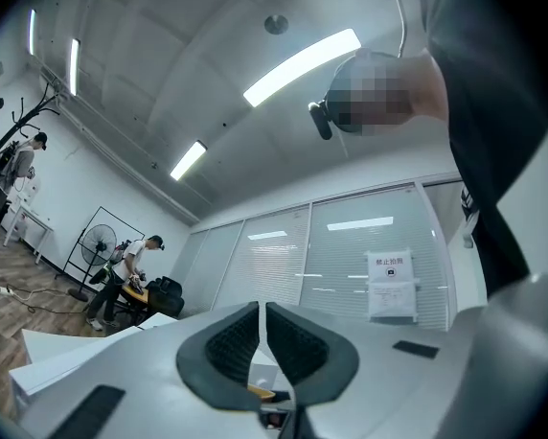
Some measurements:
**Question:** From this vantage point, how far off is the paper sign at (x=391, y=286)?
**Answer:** 0.87 m

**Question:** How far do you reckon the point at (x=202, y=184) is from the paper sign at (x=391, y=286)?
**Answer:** 4.64 m

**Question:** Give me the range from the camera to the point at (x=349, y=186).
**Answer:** 1.65 m

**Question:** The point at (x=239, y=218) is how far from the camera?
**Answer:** 2.62 m

